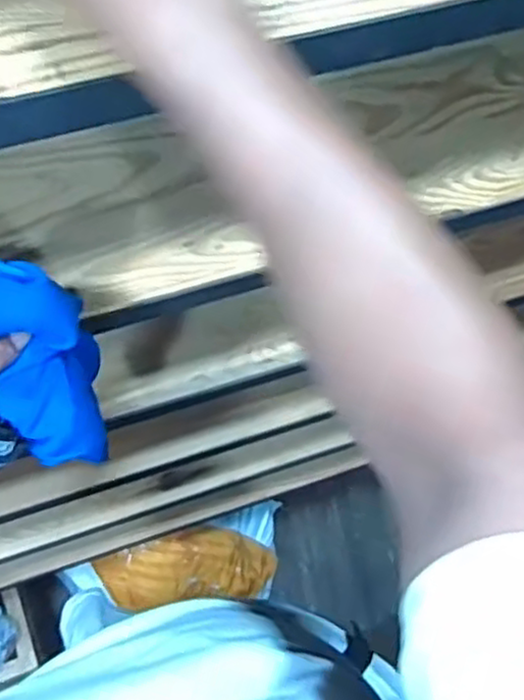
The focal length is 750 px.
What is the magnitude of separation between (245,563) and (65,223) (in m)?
1.246

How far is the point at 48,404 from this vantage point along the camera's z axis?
0.501 m

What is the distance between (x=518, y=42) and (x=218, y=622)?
0.588 metres

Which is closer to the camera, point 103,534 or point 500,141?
point 500,141

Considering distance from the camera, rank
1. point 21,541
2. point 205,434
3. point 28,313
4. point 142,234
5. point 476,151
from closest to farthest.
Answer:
point 28,313
point 142,234
point 476,151
point 205,434
point 21,541

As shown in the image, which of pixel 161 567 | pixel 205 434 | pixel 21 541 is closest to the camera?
pixel 205 434

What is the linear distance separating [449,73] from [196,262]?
0.308 metres

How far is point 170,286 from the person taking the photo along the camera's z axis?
1.880ft

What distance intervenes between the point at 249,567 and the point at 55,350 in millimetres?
1311

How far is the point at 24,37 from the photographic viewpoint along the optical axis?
1.228 feet

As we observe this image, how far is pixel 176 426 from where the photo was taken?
99.2cm

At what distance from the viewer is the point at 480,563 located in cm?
28.1

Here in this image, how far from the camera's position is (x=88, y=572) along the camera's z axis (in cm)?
162.9

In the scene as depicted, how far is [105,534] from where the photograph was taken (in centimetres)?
124.4

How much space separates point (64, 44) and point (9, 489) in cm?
68.8

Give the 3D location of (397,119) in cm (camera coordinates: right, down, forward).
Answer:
(11.8, -20.1, 67.2)

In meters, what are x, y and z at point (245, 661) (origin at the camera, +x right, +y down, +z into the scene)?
(-0.010, 0.187, 0.442)

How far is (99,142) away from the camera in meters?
0.608

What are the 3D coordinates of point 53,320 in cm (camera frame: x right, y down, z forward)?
(-13.2, -1.8, 47.2)

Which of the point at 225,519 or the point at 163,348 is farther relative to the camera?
the point at 225,519

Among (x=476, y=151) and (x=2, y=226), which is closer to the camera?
(x=2, y=226)

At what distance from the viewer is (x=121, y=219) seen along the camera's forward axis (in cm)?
60.6

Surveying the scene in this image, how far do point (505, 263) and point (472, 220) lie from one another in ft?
0.795
